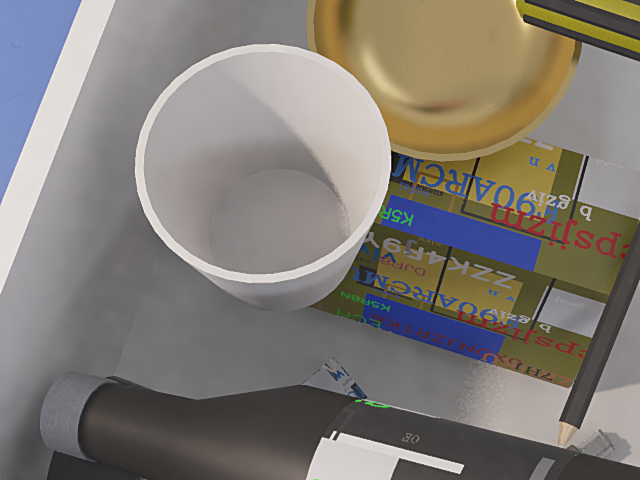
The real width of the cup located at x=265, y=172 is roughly 3.6 in.
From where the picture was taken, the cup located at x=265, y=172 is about 22.7 in away.
